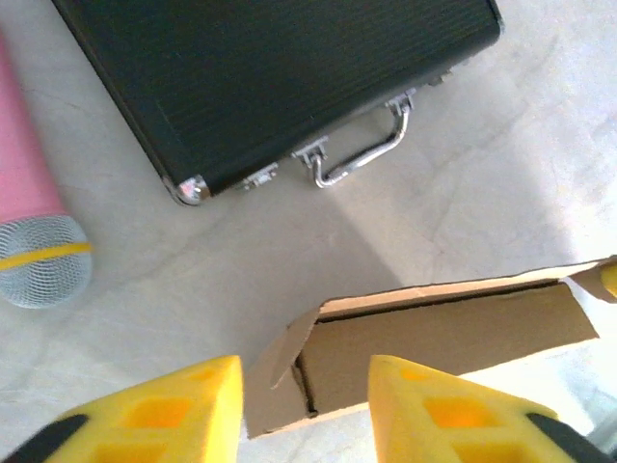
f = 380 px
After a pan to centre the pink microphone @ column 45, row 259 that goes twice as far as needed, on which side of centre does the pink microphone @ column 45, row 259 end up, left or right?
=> right
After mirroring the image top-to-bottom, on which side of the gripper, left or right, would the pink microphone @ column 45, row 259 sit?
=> left
